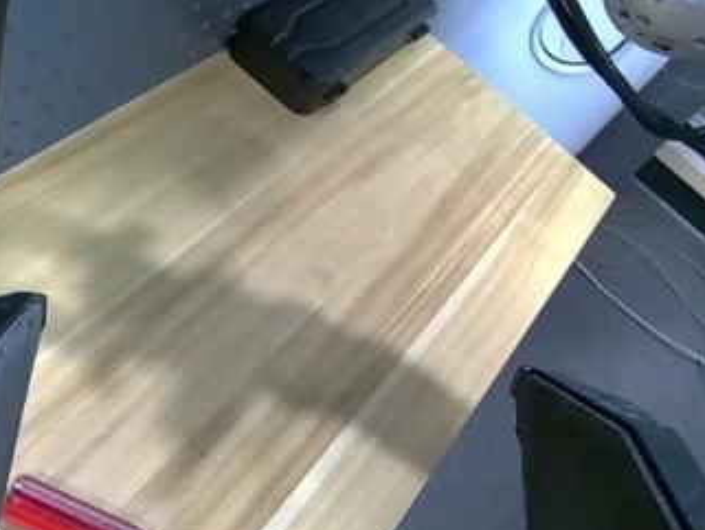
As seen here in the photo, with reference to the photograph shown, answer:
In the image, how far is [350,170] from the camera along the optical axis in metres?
0.615

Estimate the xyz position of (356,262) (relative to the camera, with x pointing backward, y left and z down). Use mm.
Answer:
(-563, 0, -1)

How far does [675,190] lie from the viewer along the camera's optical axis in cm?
206.2

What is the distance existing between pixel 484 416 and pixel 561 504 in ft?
4.162

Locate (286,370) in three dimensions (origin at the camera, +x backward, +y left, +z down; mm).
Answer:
(-486, 38, 59)

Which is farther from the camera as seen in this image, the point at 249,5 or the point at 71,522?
the point at 249,5

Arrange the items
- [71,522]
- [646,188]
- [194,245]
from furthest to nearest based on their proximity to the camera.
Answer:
[646,188]
[194,245]
[71,522]

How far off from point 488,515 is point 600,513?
1.192 m

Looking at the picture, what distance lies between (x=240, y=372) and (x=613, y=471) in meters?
0.378

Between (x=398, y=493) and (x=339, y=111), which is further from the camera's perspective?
(x=339, y=111)

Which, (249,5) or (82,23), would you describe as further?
(249,5)

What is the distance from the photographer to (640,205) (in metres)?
1.995

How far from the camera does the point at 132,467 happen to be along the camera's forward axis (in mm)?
408

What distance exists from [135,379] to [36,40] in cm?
17.2

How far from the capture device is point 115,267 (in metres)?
0.477

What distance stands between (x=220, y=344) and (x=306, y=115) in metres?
0.215

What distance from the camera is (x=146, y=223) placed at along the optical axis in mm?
505

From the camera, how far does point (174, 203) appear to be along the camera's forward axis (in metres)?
0.524

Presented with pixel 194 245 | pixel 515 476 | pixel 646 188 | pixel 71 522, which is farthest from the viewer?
pixel 646 188

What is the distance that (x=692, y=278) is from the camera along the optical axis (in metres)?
1.909

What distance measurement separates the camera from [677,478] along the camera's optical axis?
0.101 m

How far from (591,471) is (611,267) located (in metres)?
1.777

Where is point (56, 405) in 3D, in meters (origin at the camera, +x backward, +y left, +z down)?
(-0.410, 0.146, 0.069)
